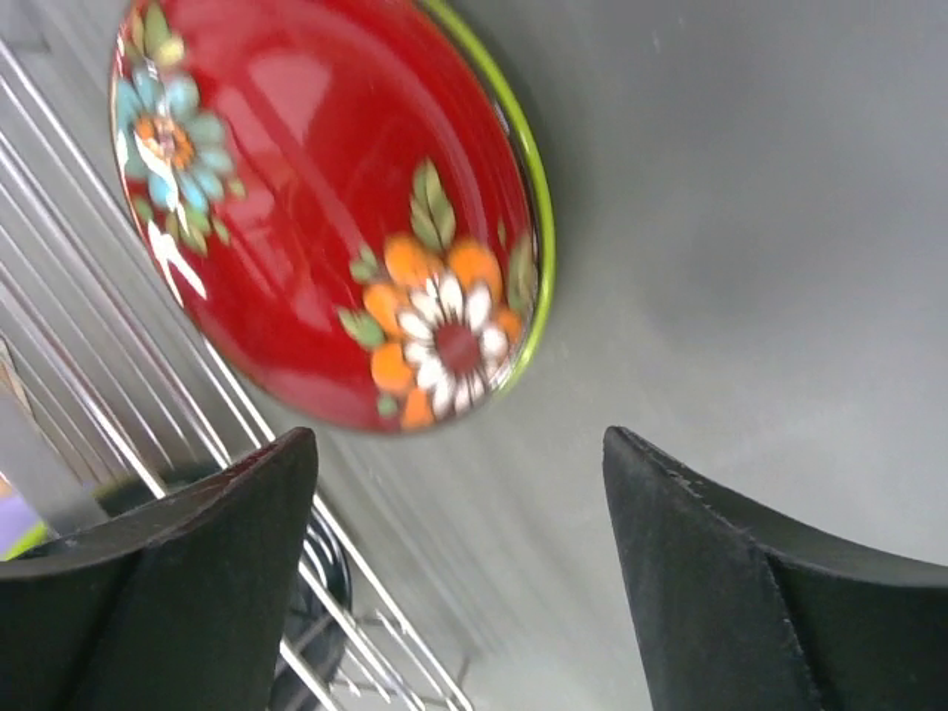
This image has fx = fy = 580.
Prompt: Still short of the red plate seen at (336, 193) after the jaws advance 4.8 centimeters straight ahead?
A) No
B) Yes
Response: B

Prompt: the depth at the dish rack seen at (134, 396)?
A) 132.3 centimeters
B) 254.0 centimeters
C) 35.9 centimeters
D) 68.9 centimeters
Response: C

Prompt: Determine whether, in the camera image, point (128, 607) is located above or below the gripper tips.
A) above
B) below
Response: B

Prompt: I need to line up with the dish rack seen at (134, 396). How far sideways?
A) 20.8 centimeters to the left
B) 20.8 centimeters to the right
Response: A

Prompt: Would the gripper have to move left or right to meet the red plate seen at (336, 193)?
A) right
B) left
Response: B

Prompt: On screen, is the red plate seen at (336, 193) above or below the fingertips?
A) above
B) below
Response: A

